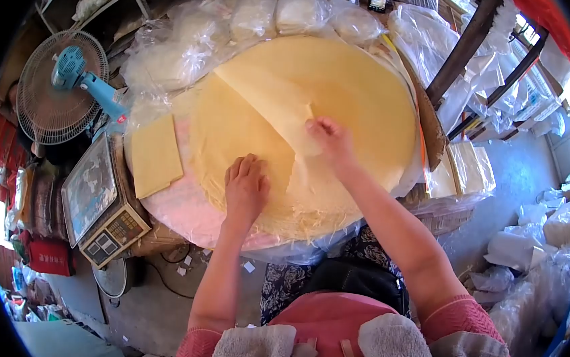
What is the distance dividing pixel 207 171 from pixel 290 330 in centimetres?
35.8

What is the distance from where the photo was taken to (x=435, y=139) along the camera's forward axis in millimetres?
404

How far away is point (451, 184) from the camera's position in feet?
1.852

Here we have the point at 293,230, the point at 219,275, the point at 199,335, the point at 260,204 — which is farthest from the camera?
the point at 293,230

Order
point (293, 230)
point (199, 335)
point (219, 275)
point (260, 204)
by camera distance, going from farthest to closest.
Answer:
point (293, 230) > point (260, 204) > point (219, 275) > point (199, 335)

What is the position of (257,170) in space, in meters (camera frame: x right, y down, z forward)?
(-0.052, -0.015, 0.392)

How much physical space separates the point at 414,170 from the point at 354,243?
24.3cm

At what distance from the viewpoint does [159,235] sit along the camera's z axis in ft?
1.540

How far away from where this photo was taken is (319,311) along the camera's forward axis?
1.010ft

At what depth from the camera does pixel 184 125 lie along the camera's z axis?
490 millimetres

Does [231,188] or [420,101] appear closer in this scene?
[231,188]

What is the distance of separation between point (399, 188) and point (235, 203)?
1.219 feet

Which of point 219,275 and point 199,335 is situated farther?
point 219,275

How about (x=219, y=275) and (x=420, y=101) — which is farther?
(x=420, y=101)

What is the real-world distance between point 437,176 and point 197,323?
784 mm

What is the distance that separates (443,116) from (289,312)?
0.627 metres

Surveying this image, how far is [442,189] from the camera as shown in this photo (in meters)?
0.565

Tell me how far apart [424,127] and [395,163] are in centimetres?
15.7

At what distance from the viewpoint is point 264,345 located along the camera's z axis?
0.635ft

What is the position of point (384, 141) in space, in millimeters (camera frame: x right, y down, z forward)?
(218, -82, 415)

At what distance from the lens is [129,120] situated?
1.592 feet

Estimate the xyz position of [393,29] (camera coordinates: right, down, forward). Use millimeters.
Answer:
(374, -530, 516)

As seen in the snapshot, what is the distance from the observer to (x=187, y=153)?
46.5 cm
